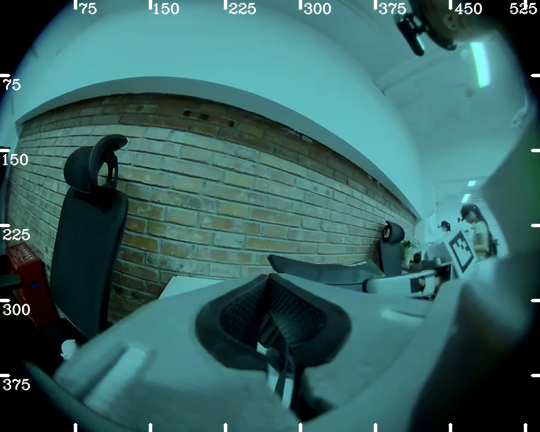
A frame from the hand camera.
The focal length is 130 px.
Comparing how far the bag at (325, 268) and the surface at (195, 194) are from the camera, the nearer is the bag at (325, 268).
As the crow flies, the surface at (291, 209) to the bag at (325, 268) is 0.342 m.
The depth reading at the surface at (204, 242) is 0.417 m.
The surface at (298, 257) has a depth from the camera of 0.561 m.
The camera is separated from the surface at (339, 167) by 0.658 m.
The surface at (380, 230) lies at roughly 0.861 m from the camera.
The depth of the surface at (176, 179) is 0.381 m.
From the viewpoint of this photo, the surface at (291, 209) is 0.544 m away.
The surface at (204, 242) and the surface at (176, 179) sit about 0.241 m from each other.
